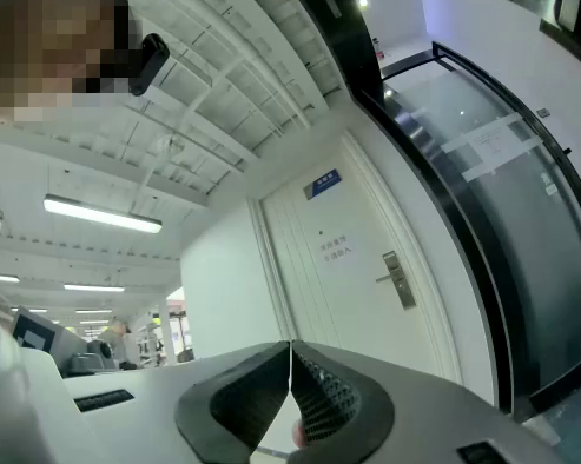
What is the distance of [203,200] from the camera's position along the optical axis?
6.676ft

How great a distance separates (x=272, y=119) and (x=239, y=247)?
1243mm

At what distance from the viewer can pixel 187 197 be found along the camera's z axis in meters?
1.87

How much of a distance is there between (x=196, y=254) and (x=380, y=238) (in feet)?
6.01

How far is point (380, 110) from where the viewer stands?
1.05m

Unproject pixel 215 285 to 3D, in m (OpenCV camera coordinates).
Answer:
(-0.720, 0.499, 1.556)

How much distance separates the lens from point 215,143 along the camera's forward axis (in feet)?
5.19

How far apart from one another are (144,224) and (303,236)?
1.57 m

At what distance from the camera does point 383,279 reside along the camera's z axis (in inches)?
35.33

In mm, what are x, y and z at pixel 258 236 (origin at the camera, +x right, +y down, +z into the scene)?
(-253, 30, 1406)

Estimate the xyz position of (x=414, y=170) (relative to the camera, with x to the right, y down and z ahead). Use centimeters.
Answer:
(71.5, -37.7, 91.4)

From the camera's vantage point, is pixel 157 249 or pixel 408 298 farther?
pixel 157 249

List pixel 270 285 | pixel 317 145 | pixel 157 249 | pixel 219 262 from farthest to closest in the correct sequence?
pixel 157 249 → pixel 219 262 → pixel 317 145 → pixel 270 285

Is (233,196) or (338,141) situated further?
(233,196)

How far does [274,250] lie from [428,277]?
101.1 cm

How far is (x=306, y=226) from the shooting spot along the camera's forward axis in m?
1.24

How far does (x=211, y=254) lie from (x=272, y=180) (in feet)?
3.12

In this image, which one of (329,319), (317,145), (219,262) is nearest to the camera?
(329,319)

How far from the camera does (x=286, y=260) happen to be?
1.25 metres

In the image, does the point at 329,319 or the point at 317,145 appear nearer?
the point at 329,319

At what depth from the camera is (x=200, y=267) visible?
1.75m

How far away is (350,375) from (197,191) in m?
2.33

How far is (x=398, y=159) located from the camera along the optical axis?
1.00 m
